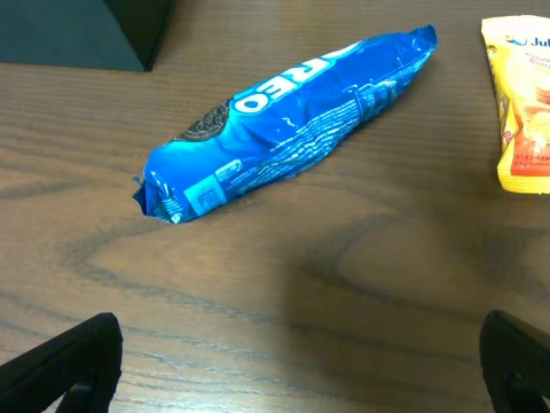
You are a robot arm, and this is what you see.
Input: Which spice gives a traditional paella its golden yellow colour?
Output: Saffron
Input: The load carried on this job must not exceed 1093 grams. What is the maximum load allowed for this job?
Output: 1093 grams
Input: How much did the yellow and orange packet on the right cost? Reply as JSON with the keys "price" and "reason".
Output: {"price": null, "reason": "The photo does not show what the packet cost, so I can't tell."}
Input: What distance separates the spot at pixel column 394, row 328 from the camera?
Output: 18.2 centimeters
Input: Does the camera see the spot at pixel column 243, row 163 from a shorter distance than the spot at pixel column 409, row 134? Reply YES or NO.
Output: YES
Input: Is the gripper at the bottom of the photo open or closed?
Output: It is open.
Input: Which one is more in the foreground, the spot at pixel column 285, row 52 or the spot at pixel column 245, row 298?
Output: the spot at pixel column 245, row 298
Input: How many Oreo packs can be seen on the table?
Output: There is one Oreo pack on the table.
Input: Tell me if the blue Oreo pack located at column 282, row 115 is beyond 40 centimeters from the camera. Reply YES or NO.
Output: NO
